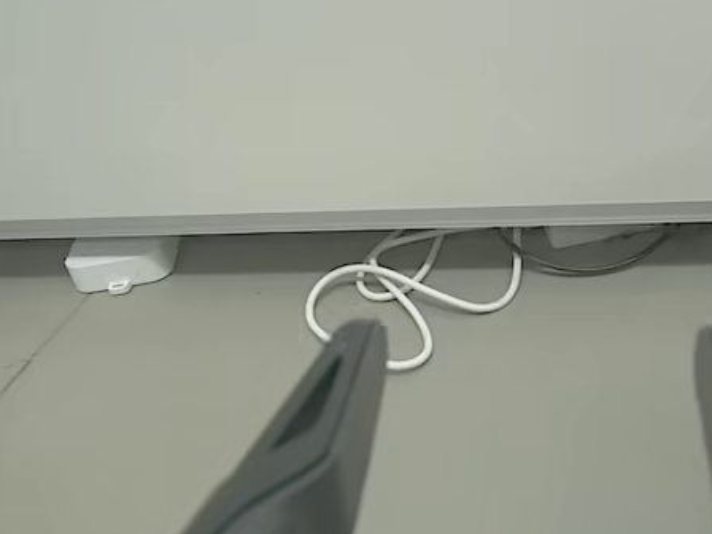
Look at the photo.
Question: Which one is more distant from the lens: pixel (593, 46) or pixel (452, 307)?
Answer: Pixel (452, 307).

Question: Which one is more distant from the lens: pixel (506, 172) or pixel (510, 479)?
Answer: Pixel (506, 172).

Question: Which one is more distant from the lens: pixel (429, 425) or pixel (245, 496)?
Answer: Pixel (429, 425).

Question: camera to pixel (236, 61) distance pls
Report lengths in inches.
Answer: About 25.2 in.

